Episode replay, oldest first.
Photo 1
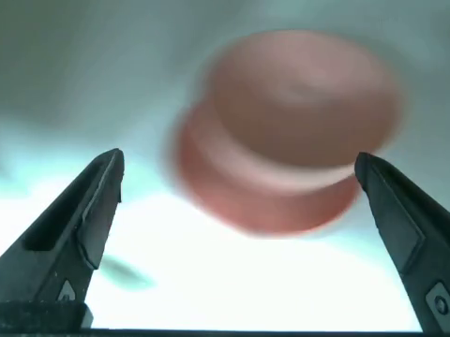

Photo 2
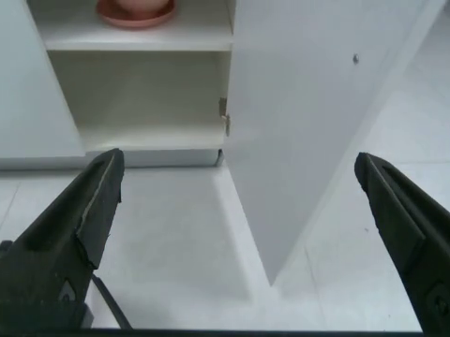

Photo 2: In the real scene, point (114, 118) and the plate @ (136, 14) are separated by 12.3in, point to point.
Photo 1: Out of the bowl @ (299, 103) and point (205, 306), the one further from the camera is the bowl @ (299, 103).
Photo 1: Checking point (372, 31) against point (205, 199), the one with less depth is point (205, 199).
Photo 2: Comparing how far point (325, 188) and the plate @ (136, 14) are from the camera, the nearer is point (325, 188).
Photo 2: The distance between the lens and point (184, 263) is 29.0in.
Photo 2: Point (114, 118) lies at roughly 33.5in from the camera.
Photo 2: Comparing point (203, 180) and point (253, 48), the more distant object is point (203, 180).
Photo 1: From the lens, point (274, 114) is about 10.2in away.
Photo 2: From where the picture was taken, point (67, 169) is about 35.2in away.
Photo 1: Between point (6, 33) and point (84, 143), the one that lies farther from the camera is point (6, 33).
